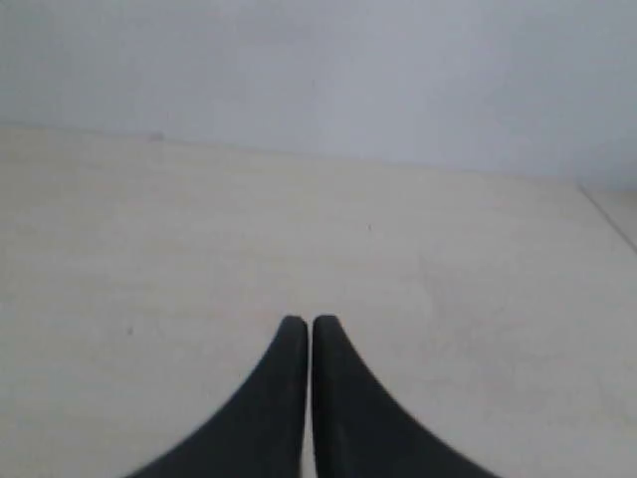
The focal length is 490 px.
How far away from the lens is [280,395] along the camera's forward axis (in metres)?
0.080

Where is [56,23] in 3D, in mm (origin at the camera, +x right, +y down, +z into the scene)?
(-318, -241, 604)

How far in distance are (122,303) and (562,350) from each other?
1.165ft

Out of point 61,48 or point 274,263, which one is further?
point 61,48

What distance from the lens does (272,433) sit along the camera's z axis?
69 millimetres

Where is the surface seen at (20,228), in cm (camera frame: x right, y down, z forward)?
(-28.3, 0.7, 47.2)

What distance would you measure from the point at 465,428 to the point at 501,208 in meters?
0.343

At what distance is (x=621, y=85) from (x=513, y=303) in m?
0.354

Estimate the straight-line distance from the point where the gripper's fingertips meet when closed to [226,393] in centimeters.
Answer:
23.4

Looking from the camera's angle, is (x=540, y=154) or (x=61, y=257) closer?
(x=61, y=257)

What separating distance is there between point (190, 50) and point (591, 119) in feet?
1.694

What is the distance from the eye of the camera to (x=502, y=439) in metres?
0.321

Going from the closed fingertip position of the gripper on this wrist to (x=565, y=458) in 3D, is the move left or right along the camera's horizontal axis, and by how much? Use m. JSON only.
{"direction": "right", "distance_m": 0.158}

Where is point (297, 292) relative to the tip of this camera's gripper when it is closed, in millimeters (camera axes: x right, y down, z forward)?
(-17, 30, 307)

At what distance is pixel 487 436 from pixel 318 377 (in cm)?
27.5

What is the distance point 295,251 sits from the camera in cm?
48.1

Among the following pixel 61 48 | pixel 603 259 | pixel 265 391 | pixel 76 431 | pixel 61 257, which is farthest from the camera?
pixel 61 48

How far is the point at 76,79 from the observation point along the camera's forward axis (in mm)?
644

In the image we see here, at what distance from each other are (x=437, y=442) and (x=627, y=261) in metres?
0.554

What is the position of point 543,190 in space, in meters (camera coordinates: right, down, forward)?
(0.304, -0.041, 0.664)

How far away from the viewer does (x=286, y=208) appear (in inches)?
21.77

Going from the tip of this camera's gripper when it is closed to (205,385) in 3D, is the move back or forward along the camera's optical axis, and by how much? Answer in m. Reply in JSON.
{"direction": "forward", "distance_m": 0.213}

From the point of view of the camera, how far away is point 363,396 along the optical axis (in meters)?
0.081

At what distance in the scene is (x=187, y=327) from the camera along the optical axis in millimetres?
379

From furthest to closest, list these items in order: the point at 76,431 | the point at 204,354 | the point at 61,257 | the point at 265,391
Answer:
the point at 61,257, the point at 204,354, the point at 76,431, the point at 265,391

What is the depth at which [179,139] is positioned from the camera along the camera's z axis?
2.238ft
